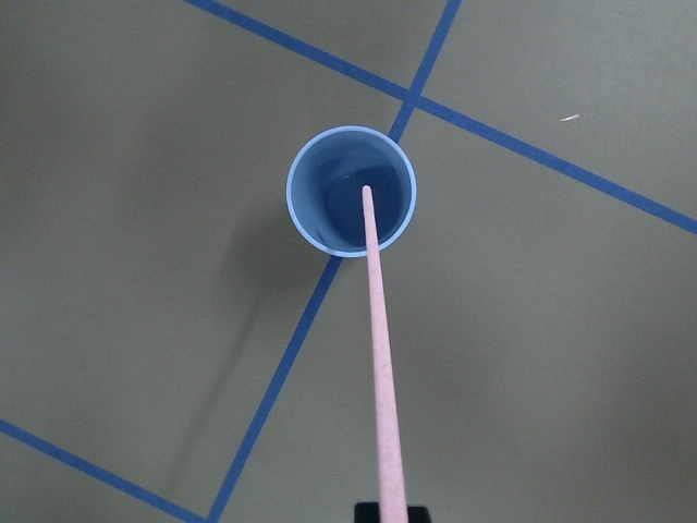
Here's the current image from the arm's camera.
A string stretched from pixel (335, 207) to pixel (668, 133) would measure 26.7 centimetres.
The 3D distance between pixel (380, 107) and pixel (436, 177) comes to 7.2 centimetres.
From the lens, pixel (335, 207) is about 41.2 centimetres away.
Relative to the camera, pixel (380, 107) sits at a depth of 40.4 centimetres.
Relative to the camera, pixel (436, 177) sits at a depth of 40.5 centimetres.
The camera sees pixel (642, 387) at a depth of 40.4 centimetres.
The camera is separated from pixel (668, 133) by 39.3 centimetres.
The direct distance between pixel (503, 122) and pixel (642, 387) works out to 24.0 centimetres.
